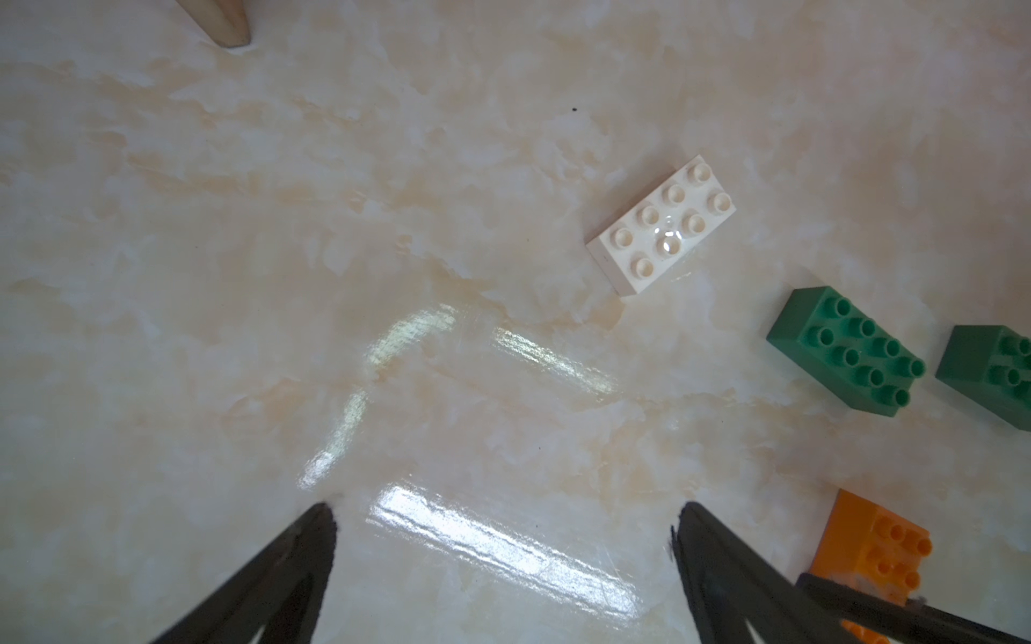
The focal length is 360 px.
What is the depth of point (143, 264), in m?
0.163
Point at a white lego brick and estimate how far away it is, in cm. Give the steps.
Pixel: (682, 211)
Opposite edges: (606, 274), (718, 182)
Span in pixels = sqrt((718 - 606)^2 + (274 - 182)^2) = 145 px
Actual span ≈ 6.7 cm
Distance from the camera = focal length * actual span / span in pixels = 360 * 6.7 / 145 = 16.6 cm
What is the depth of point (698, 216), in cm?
16.8
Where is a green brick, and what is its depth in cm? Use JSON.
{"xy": [835, 343], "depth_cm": 17.8}
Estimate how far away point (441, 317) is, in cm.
17.6
